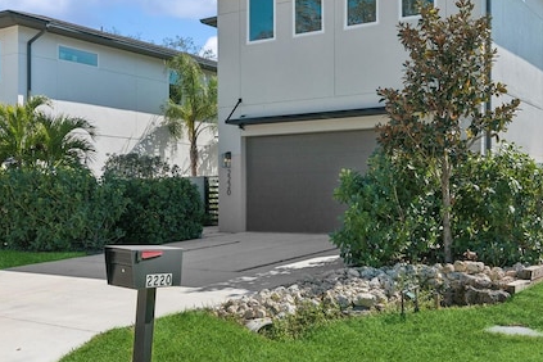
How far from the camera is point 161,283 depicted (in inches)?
192

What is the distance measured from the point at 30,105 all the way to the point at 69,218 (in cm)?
309

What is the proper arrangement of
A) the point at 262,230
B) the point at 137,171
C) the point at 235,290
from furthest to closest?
the point at 137,171 → the point at 262,230 → the point at 235,290

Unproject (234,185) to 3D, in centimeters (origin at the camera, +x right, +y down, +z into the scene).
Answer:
(-91, 11, 1650)

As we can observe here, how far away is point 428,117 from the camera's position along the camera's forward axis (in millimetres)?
9559

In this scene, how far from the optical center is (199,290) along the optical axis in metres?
8.57

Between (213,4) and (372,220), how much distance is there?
1207 cm

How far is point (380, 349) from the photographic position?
17.9 ft

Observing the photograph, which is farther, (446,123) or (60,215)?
(60,215)

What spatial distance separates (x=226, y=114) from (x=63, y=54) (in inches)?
269

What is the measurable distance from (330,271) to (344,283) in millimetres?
1266

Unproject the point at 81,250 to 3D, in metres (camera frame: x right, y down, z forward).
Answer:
(-3.83, 1.41, 13.69)

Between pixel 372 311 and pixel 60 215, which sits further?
pixel 60 215

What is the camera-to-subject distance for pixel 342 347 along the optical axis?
559 cm

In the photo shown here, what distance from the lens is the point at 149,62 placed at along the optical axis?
2315cm

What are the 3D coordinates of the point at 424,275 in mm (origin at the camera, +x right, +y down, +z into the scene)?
(1781, 1098, 7720)

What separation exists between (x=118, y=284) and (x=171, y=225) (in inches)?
412

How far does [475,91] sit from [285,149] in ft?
23.7

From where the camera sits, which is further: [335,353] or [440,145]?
[440,145]

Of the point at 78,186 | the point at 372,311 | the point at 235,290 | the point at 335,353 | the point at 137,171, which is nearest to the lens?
the point at 335,353

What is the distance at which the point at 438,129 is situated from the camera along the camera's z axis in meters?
9.10

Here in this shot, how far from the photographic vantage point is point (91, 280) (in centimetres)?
992

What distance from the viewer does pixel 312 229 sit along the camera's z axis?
15.5 meters
